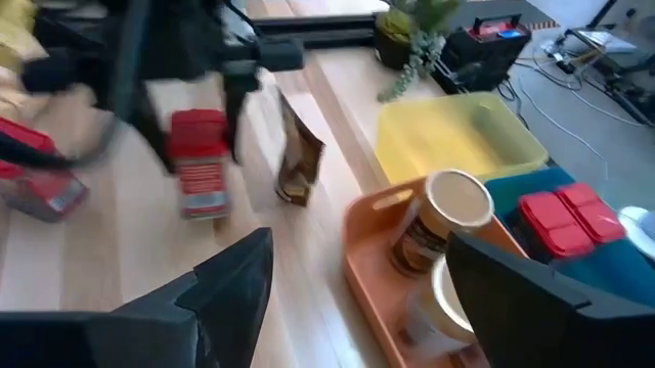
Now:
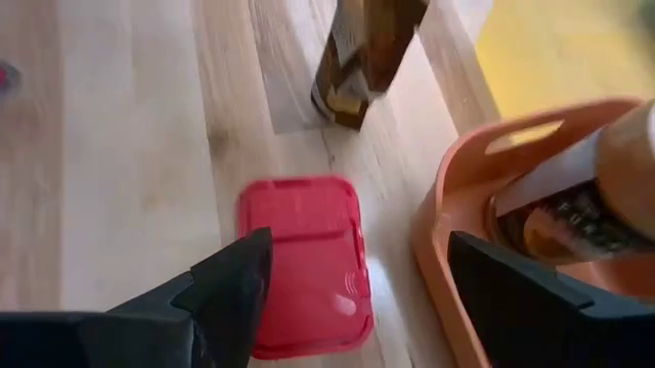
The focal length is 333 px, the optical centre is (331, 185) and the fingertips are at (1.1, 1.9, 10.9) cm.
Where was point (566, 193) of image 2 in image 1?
[411, 226]
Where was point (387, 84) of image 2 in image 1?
[314, 178]
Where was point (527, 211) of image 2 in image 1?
[401, 240]
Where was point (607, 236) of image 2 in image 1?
[432, 243]
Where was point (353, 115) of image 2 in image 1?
[300, 197]
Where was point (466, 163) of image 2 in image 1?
[362, 215]
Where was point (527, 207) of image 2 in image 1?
[401, 238]
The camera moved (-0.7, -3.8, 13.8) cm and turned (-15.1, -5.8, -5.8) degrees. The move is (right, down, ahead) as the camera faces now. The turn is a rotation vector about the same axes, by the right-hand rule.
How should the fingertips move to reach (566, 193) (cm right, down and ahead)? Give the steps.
Match in image 1: (411, 226)
Lens distortion: small
Without the rotation = (411, 226) rotated by (15.1, 5.8, 5.8) degrees = (447, 148)
Shift in x = 447 - 566 = -119 px
Pixels from centre = 447 - 331 = 116 px
Depth = (focal length * move right - pixels from centre * move ahead) / shift = (333 * (-0.7) - 116 * 13.8) / (-119) = (-233.1 - 1600.8) / (-119) = -1833.9 / (-119) = 15.4 cm
Right of the camera = (x - centre x) * depth / focal length = (566 - 331) * 15.4 / 333 = 10.9 cm
Down from the camera = (y - centre y) * depth / focal length = (193 - 185) * 15.4 / 333 = 0.4 cm
Offset = (right, down, depth) - fingertips = (10.9, 0.4, 15.4) - (1.1, 1.9, 10.9) = (9.8, -1.5, 4.5) cm
Between the fingers? no
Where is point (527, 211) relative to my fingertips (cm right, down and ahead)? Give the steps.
Match in image 1: (401, 240)
Lens distortion: small
Without the rotation = (401, 240) rotated by (15.1, 5.8, 5.8) degrees = (435, 161)
Shift in x = 435 - 527 = -92 px
Pixels from centre = 435 - 331 = 104 px
Depth = (focal length * move right - pixels from centre * move ahead) / shift = (333 * (-0.7) - 104 * 13.8) / (-92) = (-233.1 - 1435.2) / (-92) = -1668.3 / (-92) = 18.1 cm
Right of the camera = (x - centre x) * depth / focal length = (527 - 331) * 18.1 / 333 = 10.7 cm
Down from the camera = (y - centre y) * depth / focal length = (211 - 185) * 18.1 / 333 = 1.4 cm
Offset = (right, down, depth) - fingertips = (10.7, 1.4, 18.1) - (1.1, 1.9, 10.9) = (9.6, -0.5, 7.2) cm
Between the fingers? no
